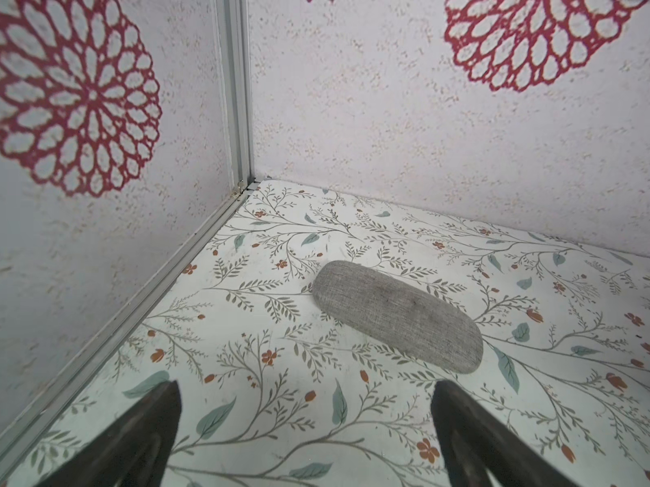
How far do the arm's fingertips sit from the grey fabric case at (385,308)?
16.4 cm.
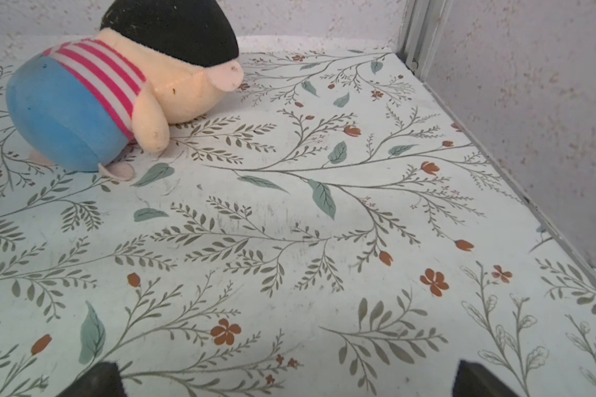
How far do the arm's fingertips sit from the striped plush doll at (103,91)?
21.7 cm.
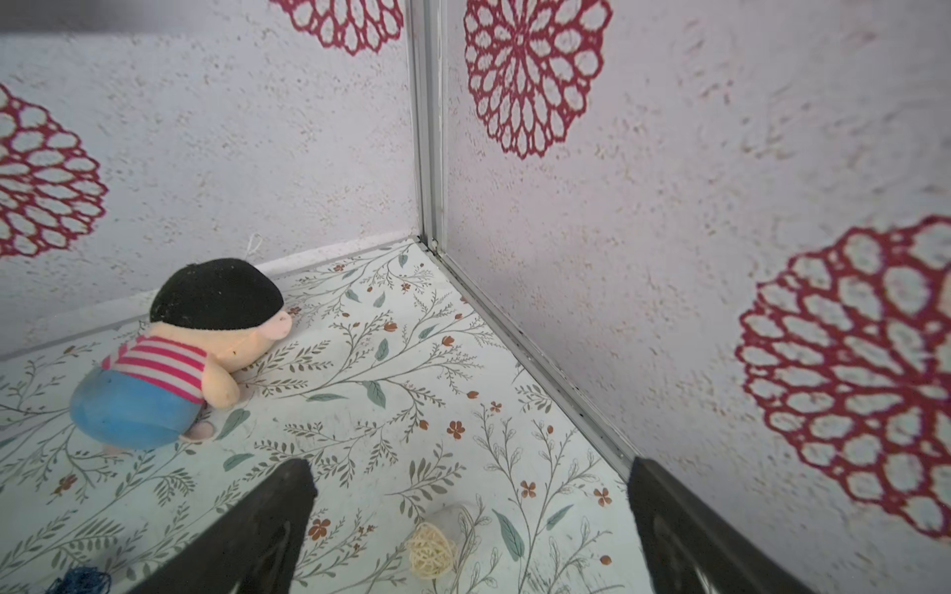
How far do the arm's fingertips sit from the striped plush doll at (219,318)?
31.2 cm.
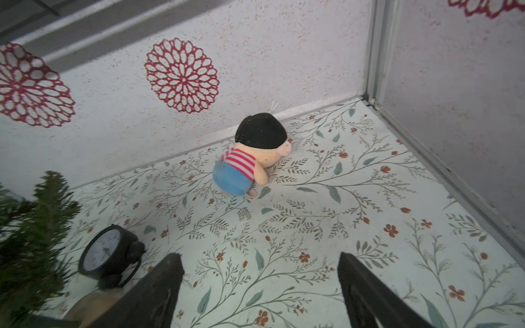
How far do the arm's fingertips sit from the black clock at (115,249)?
37.3 cm.
